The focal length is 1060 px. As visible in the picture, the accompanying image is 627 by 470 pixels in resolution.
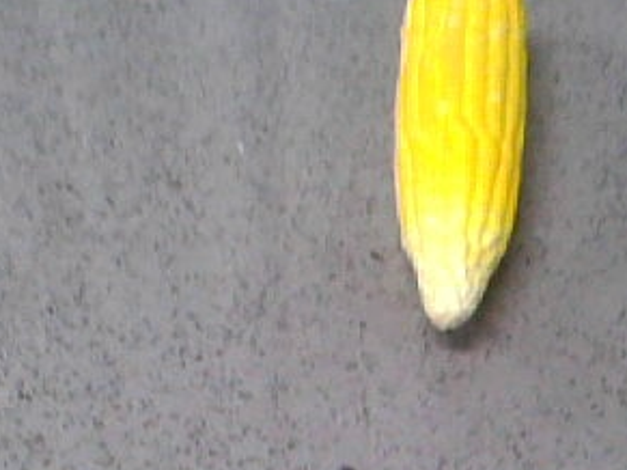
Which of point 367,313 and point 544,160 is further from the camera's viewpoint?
point 544,160

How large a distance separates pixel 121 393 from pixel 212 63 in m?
0.180

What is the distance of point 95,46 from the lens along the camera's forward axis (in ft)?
1.572

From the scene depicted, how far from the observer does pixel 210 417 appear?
0.338m

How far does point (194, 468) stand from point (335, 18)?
24.7 centimetres

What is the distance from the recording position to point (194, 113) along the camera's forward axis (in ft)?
1.465

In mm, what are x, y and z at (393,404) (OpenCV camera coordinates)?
(26, 55, 342)

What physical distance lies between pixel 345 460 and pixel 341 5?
250mm

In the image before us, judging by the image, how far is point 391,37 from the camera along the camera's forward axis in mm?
485

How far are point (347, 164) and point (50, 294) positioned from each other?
5.01 inches

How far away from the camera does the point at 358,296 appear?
374 millimetres

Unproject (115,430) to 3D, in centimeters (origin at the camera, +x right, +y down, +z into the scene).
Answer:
(-6.3, 6.2, 33.4)

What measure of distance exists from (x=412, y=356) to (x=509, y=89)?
10.9 cm

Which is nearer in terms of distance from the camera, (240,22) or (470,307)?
(470,307)

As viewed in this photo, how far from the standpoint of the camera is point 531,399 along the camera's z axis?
34.3 centimetres

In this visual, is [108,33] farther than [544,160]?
Yes

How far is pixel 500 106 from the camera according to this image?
0.385m

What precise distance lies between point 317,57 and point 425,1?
6.3 centimetres

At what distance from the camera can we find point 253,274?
38.2cm

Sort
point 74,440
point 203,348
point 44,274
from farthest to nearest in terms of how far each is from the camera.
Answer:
point 44,274 → point 203,348 → point 74,440

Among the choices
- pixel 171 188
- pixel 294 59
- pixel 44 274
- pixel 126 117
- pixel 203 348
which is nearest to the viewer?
pixel 203 348

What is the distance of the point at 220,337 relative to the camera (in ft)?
1.186

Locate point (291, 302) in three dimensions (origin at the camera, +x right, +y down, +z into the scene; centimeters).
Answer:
(-0.8, 2.4, 37.3)
